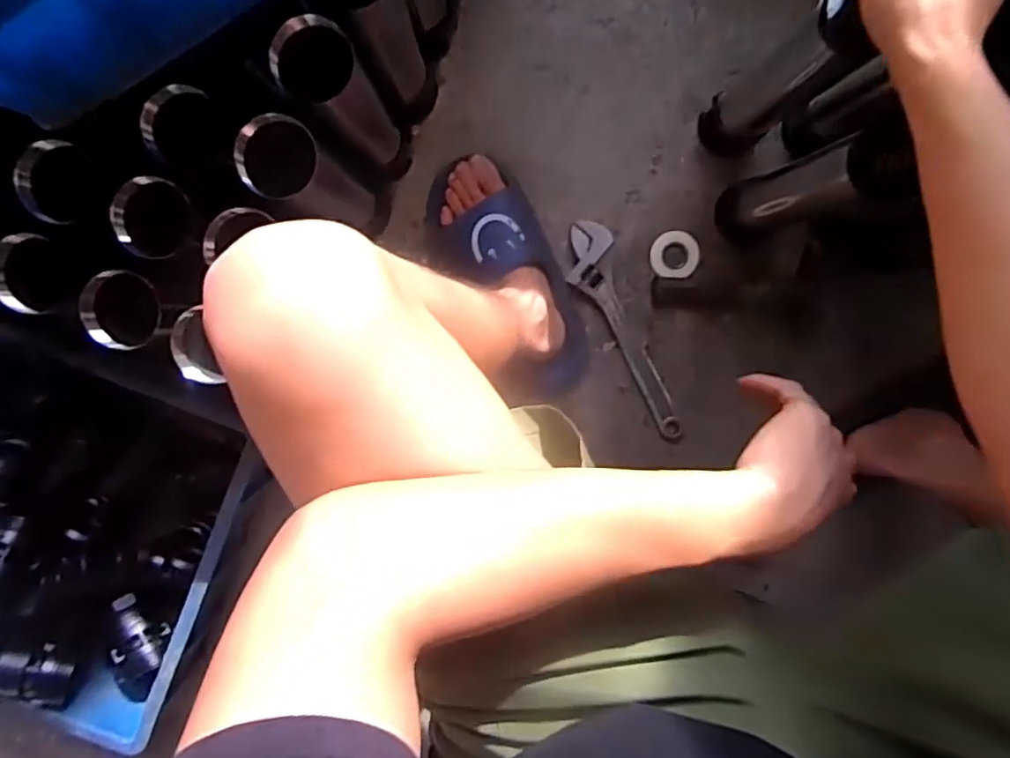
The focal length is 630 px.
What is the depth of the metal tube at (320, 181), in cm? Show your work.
Edges: (251, 118), (376, 235)
Real size parallel to the image plane ≈ 16.7 cm
Apparent size = √((376 - 251)² + (235 - 118)²) = 171 px
Depth = focal length · real size / apparent size = 630 · 16.7 / 171 = 61.5 cm
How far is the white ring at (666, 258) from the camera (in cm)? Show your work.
Edges: (648, 255), (700, 255)
Real size parallel to the image plane ≈ 6.4 cm
Apparent size = 700 - 648 = 52 px
Depth = focal length · real size / apparent size = 630 · 6.4 / 52 = 77.5 cm
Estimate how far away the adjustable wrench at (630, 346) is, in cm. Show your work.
Edges: (586, 220), (665, 440)
Real size parallel to the image plane ≈ 28.7 cm
Apparent size = √((665 - 586)² + (440 - 220)²) = 234 px
Depth = focal length · real size / apparent size = 630 · 28.7 / 234 = 77.3 cm
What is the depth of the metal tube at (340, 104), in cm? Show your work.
Edges: (277, 30), (410, 163)
Real size parallel to the image plane ≈ 18.1 cm
Apparent size = √((410 - 277)² + (163 - 30)²) = 188 px
Depth = focal length · real size / apparent size = 630 · 18.1 / 188 = 60.7 cm
